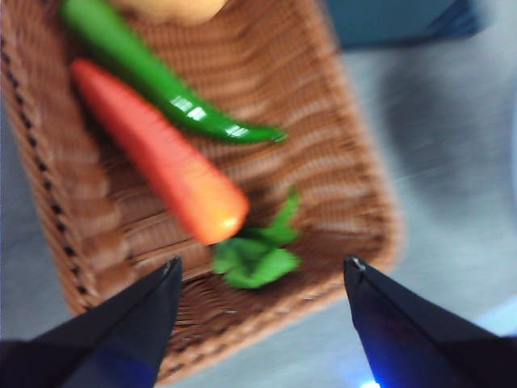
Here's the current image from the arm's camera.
<question>Lateral shift needed to align the end effector with the green pepper at pixel (x=154, y=81)? Measure in centimetres. Roughly is fine.</question>
<answer>Left: 7 cm</answer>
<question>gripper to the red-orange carrot at pixel (x=157, y=154): go left or go right?</question>
<answer>Left</answer>
<question>How deep is the green pepper at pixel (x=154, y=81) relative to the fingertips, in the gripper's pointing direction? Measure in centimetres. Roughly is fine.</question>
<answer>Approx. 13 cm</answer>
<question>need to line the fingers up with the brown wicker basket at pixel (x=339, y=186), which way, left or right?</question>
<answer>Right</answer>
<question>wrist view, fingers at the red-orange carrot at pixel (x=157, y=154), up or down?</question>
<answer>Up</answer>
<question>The red-orange carrot at pixel (x=157, y=154) — depth? Measure in centimetres. Roughly is fine.</question>
<answer>Approx. 22 cm</answer>
<question>How much approach distance remains between the fingertips and the brown wicker basket at pixel (x=339, y=186)? Measure in centimetres. Roughly is fine.</question>
<answer>Approx. 13 cm</answer>
